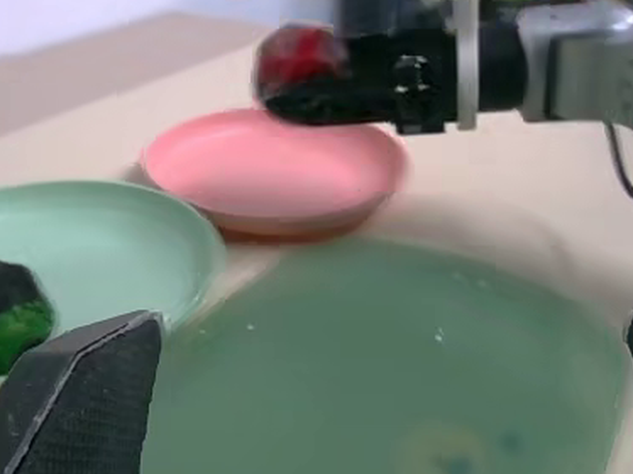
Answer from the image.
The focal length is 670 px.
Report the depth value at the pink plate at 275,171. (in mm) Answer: Approximately 513 mm.
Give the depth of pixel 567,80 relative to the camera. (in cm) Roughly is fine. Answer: Approximately 36 cm.
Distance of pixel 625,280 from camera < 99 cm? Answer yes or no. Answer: Yes.
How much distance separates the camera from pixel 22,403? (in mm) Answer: Approximately 68 mm.
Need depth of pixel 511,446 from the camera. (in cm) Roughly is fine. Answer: Approximately 28 cm.
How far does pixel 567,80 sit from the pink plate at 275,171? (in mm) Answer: Approximately 230 mm.
